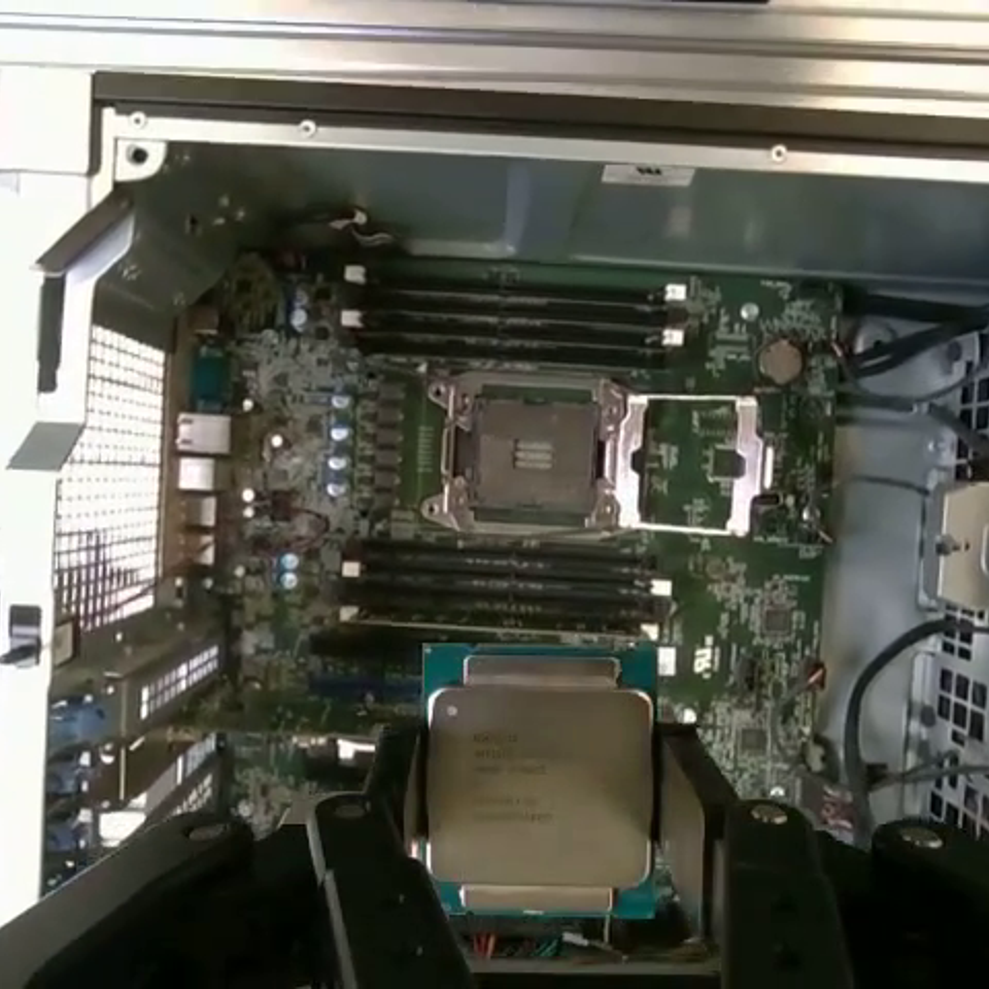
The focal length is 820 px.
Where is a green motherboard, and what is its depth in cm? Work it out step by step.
Location: (435, 489)
Opposite edges: (239, 538), (824, 558)
Span in the image = sqrt((824 - 239)^2 + (558 - 538)^2) = 585 px
True span ≈ 28.0 cm
Depth = focal length * true span / span in the image = 820 * 28.0 / 585 = 39.2 cm
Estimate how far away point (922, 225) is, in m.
0.30
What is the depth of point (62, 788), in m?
0.27
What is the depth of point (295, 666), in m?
0.39
